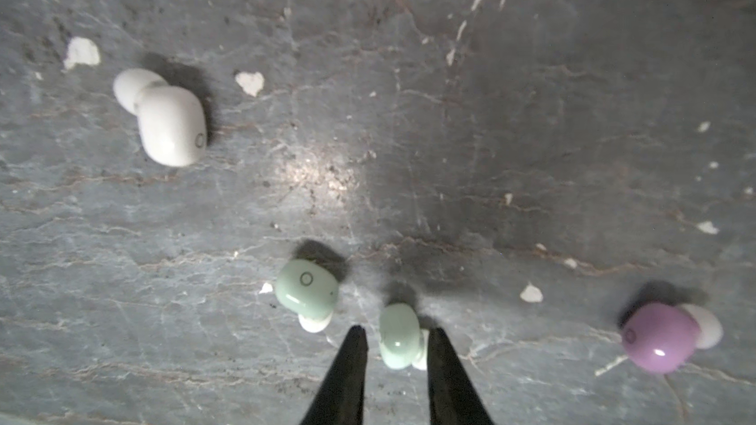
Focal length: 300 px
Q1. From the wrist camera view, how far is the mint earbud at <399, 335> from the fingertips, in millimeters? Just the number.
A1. 8

